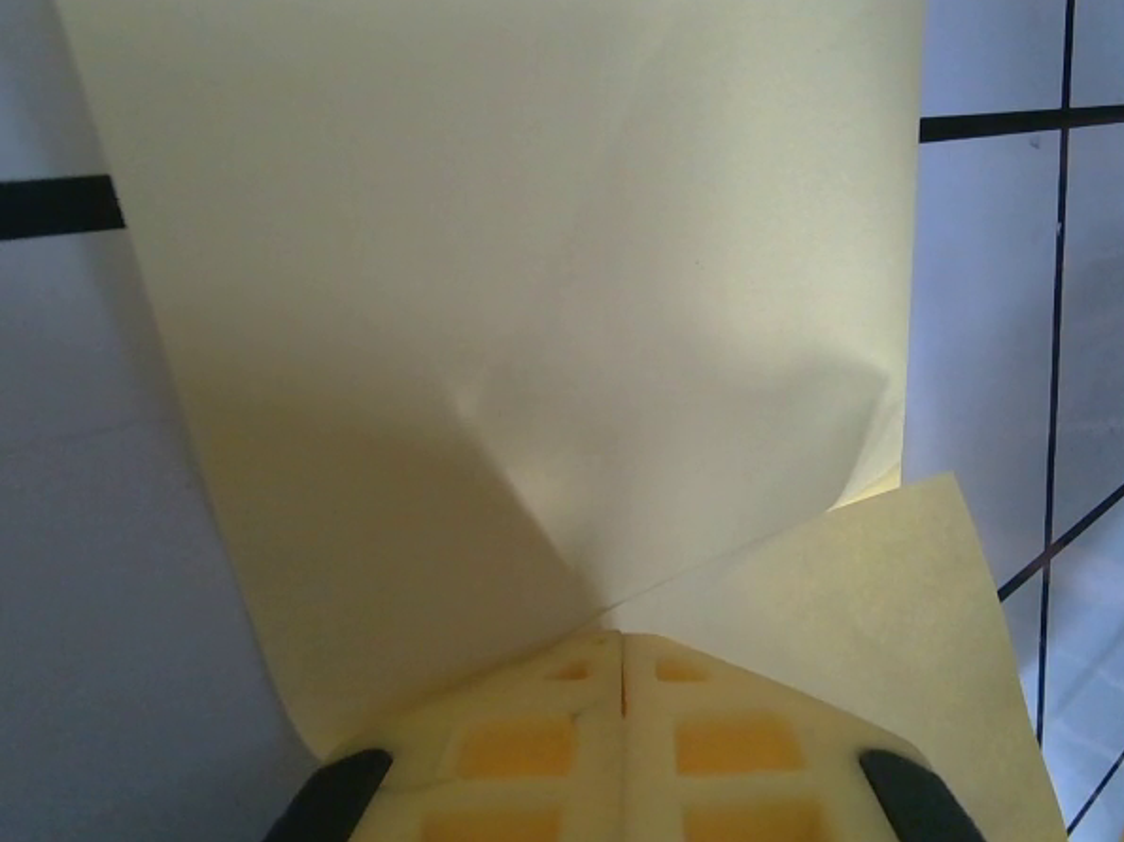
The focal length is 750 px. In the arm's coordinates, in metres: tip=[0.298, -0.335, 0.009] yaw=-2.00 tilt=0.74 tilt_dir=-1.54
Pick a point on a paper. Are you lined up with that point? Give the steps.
Paper: at (522, 233)
Spot straight below the gripper: (605, 666)
Gap right in the image ≈ -0.012 m
Gap up in the image ≈ 0.053 m
Image right, in the arm's axes = (cos(yaw), sin(yaw)) = (cos(-2.00), sin(-2.00)) = (-0.416, -0.909)
Image up, in the arm's axes = (-sin(yaw), cos(yaw)) = (0.909, -0.416)
Move = gap right × image right + gap up × image up = -0.012 × (-0.416, -0.909) + 0.053 × (0.909, -0.416) = (0.053, -0.011) m
Target = tip + move = (0.298, -0.335) + (0.053, -0.011) = (0.351, -0.346) m
Distance to move = √(0.053² + (-0.011)²) = 0.054 m
Lined up (within 0.02 m)? 0.054 ≥ 0.02, so no
